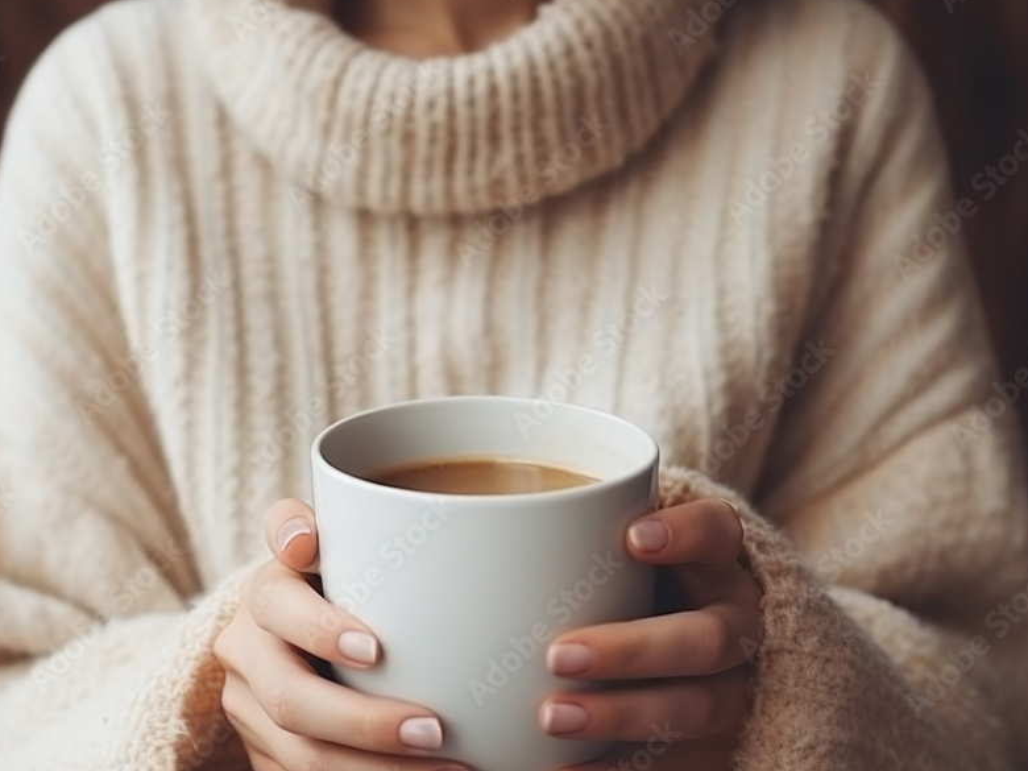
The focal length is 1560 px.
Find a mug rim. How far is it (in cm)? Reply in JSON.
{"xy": [489, 497], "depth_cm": 38.2}
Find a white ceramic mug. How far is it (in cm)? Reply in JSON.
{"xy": [483, 575], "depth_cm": 38.9}
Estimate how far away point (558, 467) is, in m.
0.45
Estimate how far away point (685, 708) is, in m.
0.44
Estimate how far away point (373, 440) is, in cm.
44.7
